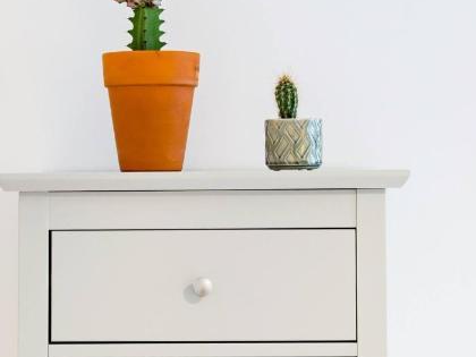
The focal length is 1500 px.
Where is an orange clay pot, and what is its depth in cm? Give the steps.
Pixel: (151, 105)
Edge pixels: (151, 51), (151, 170)
Size in pixels = 170 - 51 = 119 px
Real size ≈ 17.4 cm
Distance from the camera = focal length · real size / size in pixels = 1500 · 17.4 / 119 = 219.3 cm
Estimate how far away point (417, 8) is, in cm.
252.0
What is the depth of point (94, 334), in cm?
201.5
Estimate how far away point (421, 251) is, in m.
2.50
